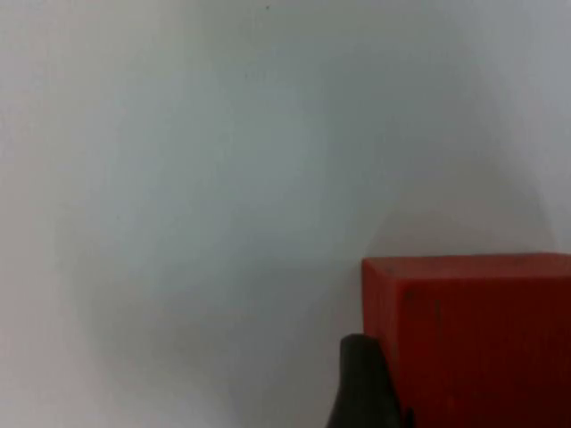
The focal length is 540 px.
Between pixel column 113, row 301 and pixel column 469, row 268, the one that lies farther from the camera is pixel column 113, row 301.
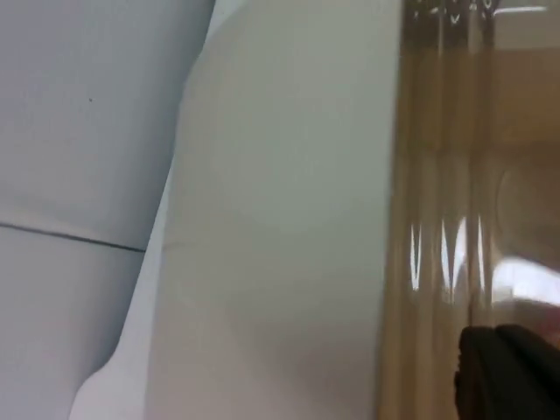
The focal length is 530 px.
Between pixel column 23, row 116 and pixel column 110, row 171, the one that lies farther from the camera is pixel column 110, row 171.
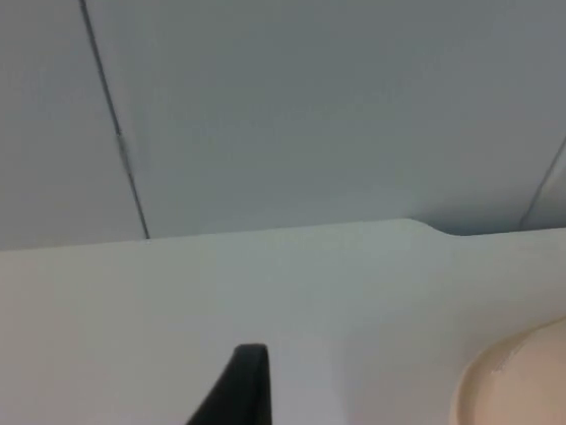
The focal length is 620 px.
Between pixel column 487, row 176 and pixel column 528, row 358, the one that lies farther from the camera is pixel column 487, row 176.
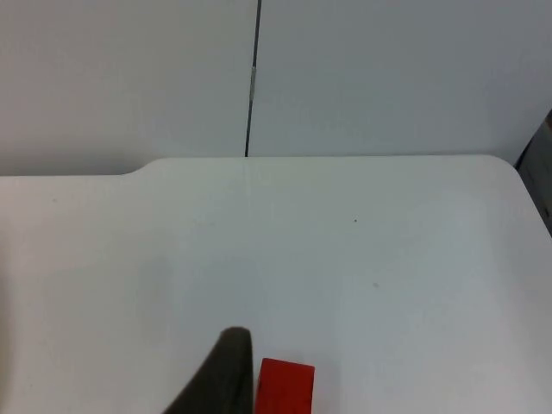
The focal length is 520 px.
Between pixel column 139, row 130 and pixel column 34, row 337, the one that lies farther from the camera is pixel column 139, row 130.
